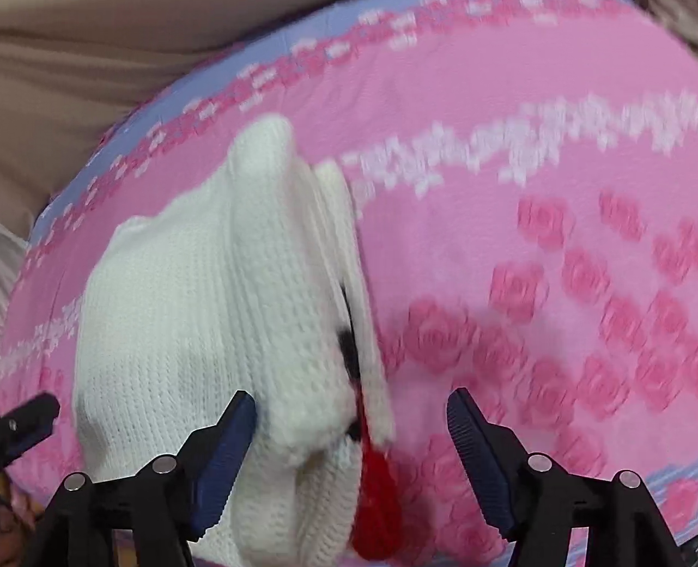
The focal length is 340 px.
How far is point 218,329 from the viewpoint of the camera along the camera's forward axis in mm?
143

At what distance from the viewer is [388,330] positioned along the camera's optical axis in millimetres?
180

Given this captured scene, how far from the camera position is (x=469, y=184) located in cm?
20.1

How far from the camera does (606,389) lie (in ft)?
0.408

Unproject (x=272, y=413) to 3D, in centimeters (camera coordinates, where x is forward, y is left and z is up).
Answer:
(11.1, 2.7, -4.6)

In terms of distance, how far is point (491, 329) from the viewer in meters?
0.160

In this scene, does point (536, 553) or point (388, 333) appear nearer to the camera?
point (536, 553)

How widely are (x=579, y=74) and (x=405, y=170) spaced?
0.696ft

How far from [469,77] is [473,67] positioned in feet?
0.067

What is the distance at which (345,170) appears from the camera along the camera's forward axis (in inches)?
9.62

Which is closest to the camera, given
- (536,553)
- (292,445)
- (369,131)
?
(536,553)

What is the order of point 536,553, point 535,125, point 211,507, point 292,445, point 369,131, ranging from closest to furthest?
point 536,553 → point 211,507 → point 292,445 → point 535,125 → point 369,131

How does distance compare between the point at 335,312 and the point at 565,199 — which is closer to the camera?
the point at 335,312

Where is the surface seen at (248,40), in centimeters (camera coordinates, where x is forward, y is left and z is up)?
(53.4, 20.1, 50.3)

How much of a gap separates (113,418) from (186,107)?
512 mm

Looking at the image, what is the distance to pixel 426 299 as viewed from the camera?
18.0 cm

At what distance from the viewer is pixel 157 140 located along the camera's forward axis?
44.9cm

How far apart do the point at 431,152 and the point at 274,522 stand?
23.8 centimetres

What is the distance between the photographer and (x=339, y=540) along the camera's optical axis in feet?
0.362

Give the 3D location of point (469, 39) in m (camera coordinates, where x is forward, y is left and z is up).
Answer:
(0.282, -0.132, 0.274)

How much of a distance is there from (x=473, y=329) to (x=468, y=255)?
0.044 m

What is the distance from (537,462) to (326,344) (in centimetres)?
8.4

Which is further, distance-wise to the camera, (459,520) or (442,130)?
(442,130)
